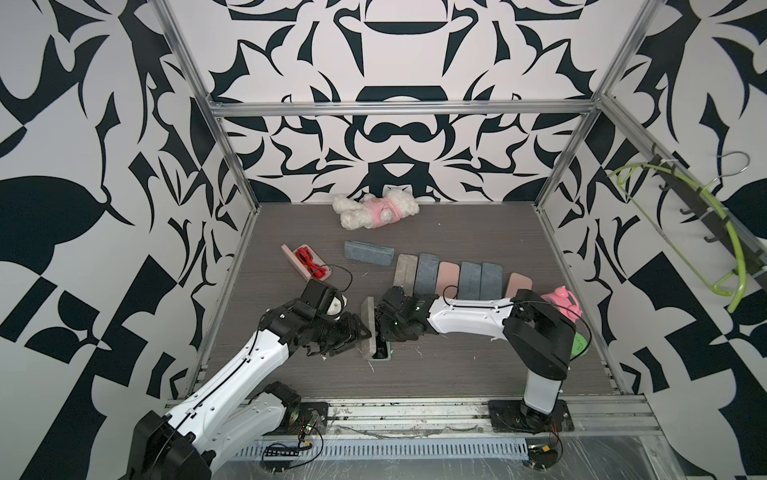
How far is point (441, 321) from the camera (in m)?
0.619
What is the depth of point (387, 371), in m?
0.827
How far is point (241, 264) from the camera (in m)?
1.078
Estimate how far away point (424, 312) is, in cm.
64.4
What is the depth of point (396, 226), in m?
1.138
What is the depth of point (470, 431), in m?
0.738
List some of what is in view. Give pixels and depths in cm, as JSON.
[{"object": "pink case thin glasses", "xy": [448, 272], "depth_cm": 99.4}, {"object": "teal case yellow glasses", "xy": [406, 269], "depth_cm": 99.5}, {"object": "empty grey teal case", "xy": [363, 252], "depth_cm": 99.9}, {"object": "grey case white glasses", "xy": [428, 263], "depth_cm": 101.2}, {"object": "white pink plush toy", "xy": [367, 213], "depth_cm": 107.1}, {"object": "black connector with cables", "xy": [273, 451], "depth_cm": 73.5}]
